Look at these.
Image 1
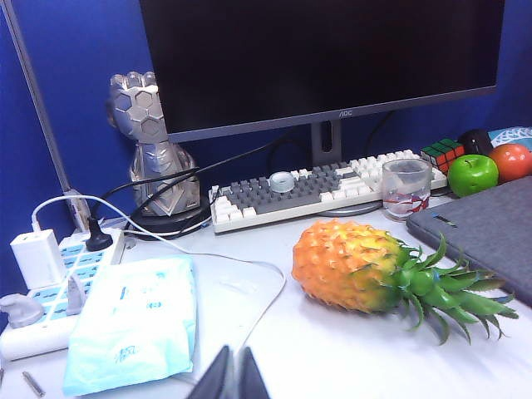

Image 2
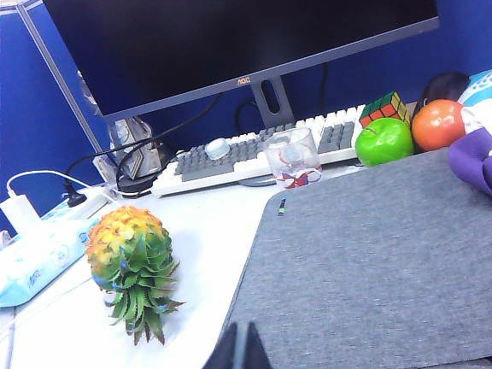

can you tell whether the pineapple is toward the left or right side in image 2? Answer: left
